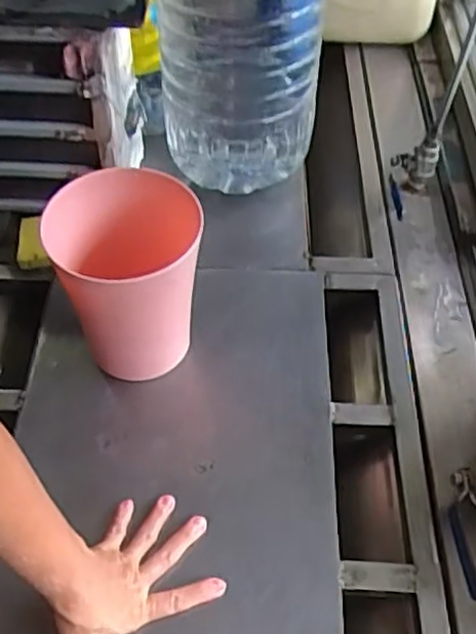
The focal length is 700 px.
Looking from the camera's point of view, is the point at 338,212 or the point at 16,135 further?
the point at 338,212

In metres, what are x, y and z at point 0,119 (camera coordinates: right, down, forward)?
(-0.279, -0.231, 0.820)

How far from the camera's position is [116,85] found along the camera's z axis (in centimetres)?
83.3

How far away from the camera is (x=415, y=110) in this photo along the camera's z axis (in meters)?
1.327

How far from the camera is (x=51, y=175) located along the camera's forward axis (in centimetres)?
88.4

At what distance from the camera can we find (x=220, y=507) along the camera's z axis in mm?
681

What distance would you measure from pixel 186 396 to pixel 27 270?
265 mm

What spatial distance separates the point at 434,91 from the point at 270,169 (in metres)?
0.365

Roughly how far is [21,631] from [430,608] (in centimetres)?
36.8

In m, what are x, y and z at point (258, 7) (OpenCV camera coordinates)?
(0.021, -0.323, 0.742)

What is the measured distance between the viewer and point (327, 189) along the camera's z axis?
1.032 metres

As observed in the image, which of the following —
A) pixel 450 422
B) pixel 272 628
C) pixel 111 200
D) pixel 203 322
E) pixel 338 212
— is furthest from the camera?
pixel 338 212

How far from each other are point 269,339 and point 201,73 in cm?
31.8

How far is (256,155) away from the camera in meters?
1.019

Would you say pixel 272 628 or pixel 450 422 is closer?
pixel 272 628

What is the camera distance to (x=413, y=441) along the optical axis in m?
0.740

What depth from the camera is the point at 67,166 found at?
0.871 metres

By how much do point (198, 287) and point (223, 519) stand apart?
304mm

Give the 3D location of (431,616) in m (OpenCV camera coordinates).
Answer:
(0.172, 0.267, 0.620)

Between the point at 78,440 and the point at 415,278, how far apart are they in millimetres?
465

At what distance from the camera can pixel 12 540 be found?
46.7cm

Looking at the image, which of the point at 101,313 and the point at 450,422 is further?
the point at 450,422

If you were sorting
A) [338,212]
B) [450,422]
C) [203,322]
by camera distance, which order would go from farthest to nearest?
1. [338,212]
2. [203,322]
3. [450,422]
